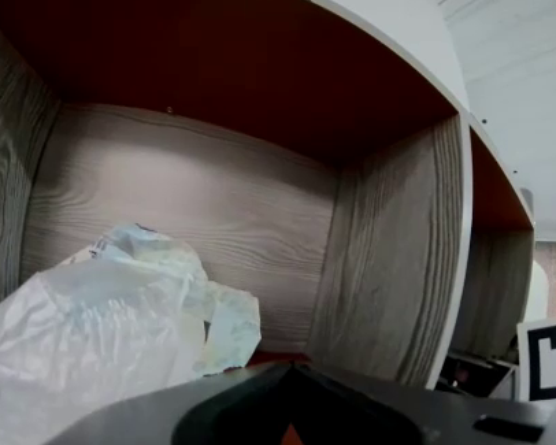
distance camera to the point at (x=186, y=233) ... 169 millimeters.
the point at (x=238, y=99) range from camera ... 146 millimeters.
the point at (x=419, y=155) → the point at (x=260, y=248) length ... 146 millimeters.
